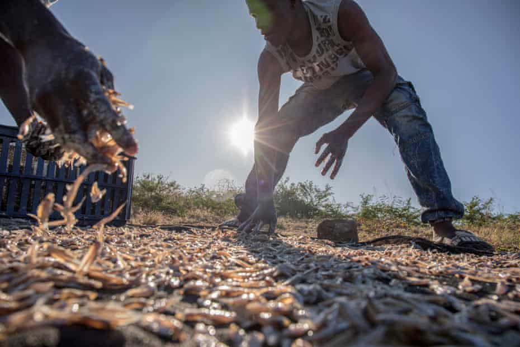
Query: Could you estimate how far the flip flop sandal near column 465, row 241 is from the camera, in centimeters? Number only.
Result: 148
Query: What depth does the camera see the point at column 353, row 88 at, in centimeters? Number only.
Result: 183
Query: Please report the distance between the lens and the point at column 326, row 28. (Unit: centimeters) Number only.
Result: 166
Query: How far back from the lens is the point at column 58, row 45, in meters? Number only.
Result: 0.82
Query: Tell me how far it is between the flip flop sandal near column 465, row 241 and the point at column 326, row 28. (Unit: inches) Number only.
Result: 44
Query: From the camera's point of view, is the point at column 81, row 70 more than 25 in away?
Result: yes
